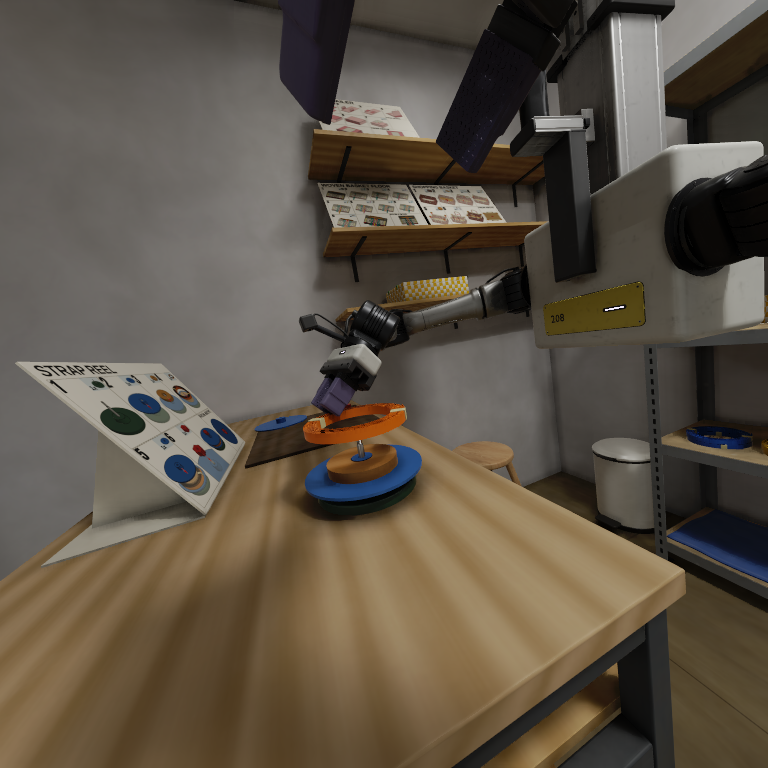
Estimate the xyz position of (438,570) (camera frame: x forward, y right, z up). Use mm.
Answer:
(253, 49, -168)

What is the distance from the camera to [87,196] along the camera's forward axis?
102.7cm

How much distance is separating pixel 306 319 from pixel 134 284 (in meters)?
1.090

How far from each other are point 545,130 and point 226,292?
1.182 metres

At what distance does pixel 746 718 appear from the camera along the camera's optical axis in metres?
0.681

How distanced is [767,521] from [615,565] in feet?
5.230

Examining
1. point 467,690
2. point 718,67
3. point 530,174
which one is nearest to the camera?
point 467,690

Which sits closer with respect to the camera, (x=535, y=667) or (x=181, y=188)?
(x=535, y=667)

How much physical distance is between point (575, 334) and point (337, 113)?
130.6 centimetres

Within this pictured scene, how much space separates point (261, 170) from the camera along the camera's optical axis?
47.57 inches

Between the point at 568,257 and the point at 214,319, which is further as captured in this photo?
the point at 214,319

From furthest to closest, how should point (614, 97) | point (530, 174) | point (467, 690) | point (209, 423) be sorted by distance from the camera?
point (530, 174)
point (209, 423)
point (614, 97)
point (467, 690)

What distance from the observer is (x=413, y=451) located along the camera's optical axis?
451mm

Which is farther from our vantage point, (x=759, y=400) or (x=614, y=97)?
(x=759, y=400)

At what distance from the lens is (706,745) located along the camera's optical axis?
2.135ft

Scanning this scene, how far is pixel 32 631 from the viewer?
265 mm

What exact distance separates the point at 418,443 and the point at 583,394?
5.082ft

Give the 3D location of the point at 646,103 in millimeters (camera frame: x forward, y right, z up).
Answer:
(474, 441, 471)

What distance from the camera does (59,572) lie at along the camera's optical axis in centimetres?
35.2

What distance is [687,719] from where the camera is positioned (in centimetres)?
69.6

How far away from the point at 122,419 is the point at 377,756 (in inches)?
20.07

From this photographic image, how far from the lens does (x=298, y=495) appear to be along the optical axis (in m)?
0.445

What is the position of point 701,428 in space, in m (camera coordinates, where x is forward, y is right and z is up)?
(1.052, 1.183, -0.166)
